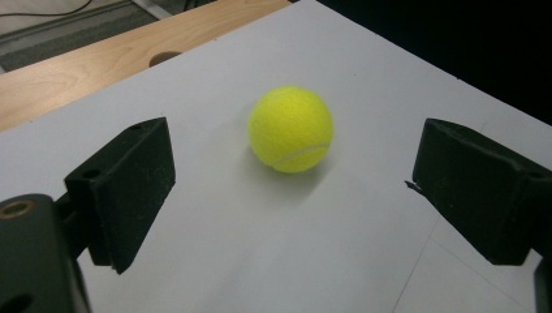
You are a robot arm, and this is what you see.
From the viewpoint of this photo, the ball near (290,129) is 192 mm away.
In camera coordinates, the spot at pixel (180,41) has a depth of 364 mm.
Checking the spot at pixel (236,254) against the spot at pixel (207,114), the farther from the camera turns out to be the spot at pixel (207,114).
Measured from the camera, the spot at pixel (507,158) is 66 mm away.
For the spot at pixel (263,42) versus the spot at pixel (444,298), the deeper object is the spot at pixel (263,42).
